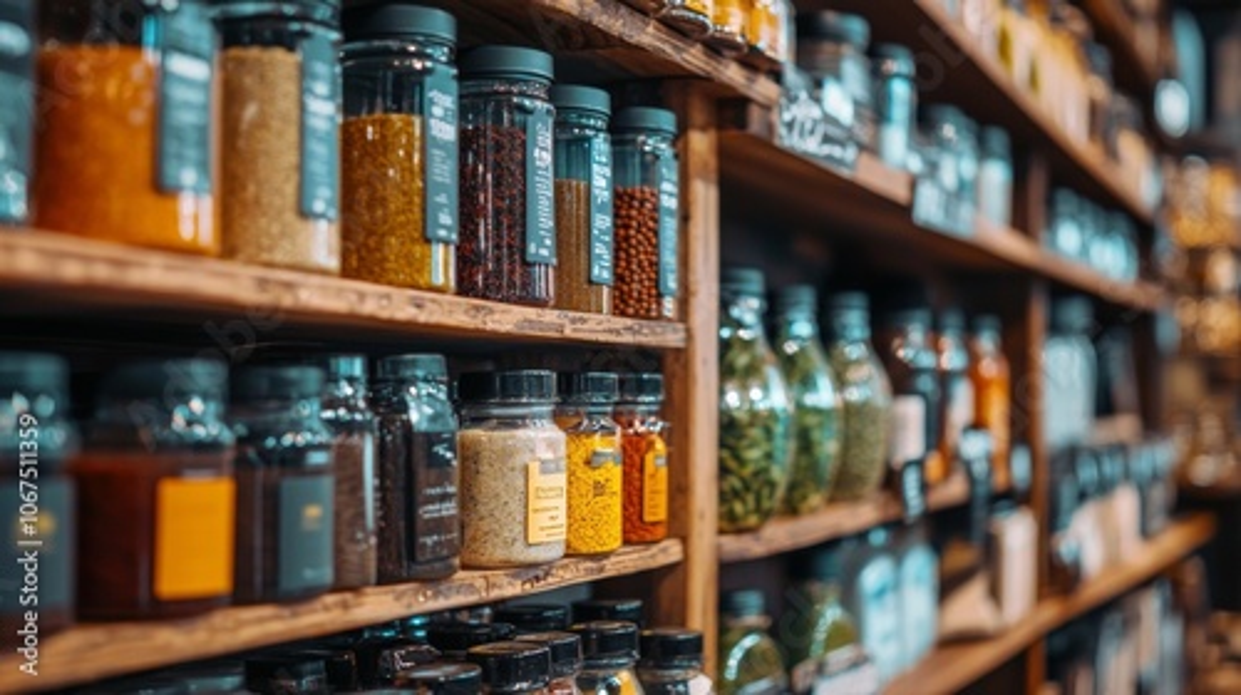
Question: As seen in the photo, which lies farther from the camera: the jar with black lid located at (157, 495) or the glass jar located at (507, 177)?
Answer: glass jar

Question: Give an estimate of the distance between the glass jar located at (507, 177) and the screw-top lid located at (507, 385). (in mm) No need to be exact. Leave out the unit.
Answer: 113

Question: distance from camera to the screw-top lid located at (507, 385), in mm? No need to be exact. Leave out the unit.
Answer: 1217

Question: Please tell me the depth of the glass container with grain located at (512, 470) as seen from the camera. (in mm) No need to be exact. Leave out the unit.
Answer: 1208

Question: distance camera the surface at (425, 505)
(in mm) No need to be exact. Leave out the unit.
Answer: 1141

Question: Does the surface at (313, 472) fall at a range of less than 700 millimeters from the camera?
Answer: No

Question: How far into the scene is the surface at (199, 112), counting from the camera, in mm? No need to be exact. Leave out the unit.
Answer: 998

